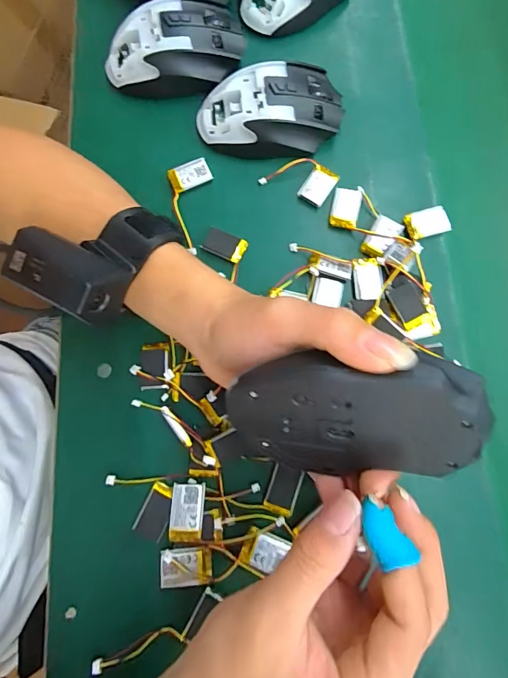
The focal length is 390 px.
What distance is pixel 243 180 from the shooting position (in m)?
0.306

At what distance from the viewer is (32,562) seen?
0.368 m

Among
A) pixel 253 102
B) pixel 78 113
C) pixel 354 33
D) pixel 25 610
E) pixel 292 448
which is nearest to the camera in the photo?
pixel 292 448

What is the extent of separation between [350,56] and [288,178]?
135 mm

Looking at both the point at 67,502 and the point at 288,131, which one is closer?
the point at 288,131

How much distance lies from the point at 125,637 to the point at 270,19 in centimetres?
46.8

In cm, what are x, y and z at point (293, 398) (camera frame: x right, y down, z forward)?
(1.9, 2.3, 17.9)

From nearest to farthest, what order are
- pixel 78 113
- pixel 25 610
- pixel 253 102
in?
pixel 253 102, pixel 78 113, pixel 25 610

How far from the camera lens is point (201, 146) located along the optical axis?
0.309 m

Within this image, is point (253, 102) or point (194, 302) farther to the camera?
point (253, 102)

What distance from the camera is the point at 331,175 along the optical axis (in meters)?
0.293

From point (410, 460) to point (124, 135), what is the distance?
0.336 meters

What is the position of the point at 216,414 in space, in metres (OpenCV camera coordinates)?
(-0.023, 0.045, 0.279)

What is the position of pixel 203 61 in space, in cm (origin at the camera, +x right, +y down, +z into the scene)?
(-4.1, -22.4, 28.3)

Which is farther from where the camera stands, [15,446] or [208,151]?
[15,446]

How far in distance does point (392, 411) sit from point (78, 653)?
0.835 ft

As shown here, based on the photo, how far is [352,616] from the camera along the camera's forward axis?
0.218m

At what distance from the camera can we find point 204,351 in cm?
22.8

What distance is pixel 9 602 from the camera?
357 millimetres

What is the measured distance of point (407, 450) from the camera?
187 millimetres

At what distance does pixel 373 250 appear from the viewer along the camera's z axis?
0.945 feet

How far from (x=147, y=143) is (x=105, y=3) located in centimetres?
15.6

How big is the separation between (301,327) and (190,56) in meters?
0.254
